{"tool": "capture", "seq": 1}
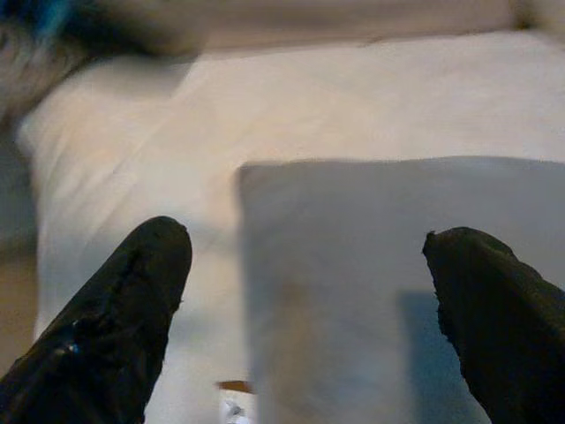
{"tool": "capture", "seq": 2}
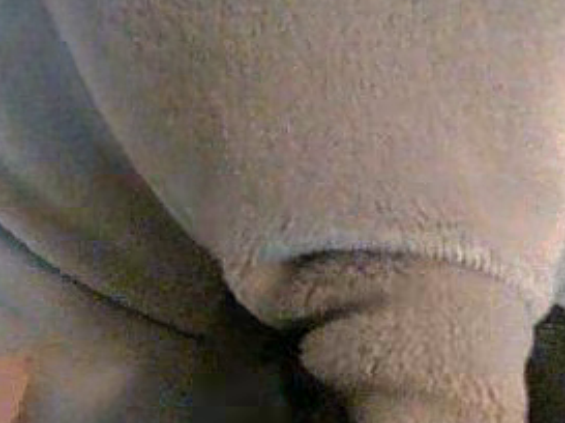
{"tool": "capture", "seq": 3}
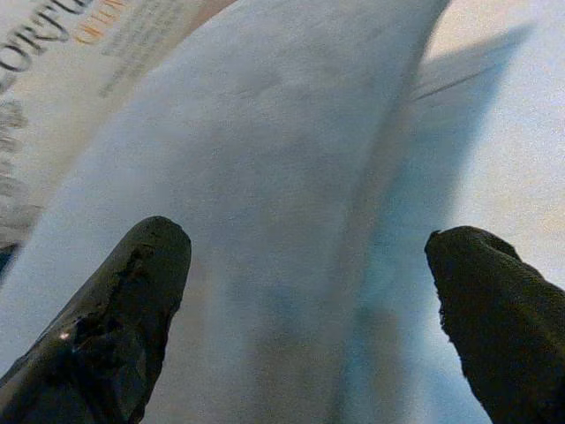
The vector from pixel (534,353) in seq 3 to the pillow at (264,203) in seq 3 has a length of 104 mm.
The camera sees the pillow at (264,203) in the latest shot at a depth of 149 mm.
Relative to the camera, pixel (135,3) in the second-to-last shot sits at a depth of 64 mm.
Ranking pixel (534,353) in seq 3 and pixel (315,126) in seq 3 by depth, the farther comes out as pixel (315,126) in seq 3.
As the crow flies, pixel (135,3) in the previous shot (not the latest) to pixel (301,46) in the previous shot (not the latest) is 13 mm.
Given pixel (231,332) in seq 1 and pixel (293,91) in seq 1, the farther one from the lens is pixel (293,91) in seq 1.
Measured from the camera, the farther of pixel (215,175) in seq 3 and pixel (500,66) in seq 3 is pixel (500,66) in seq 3.
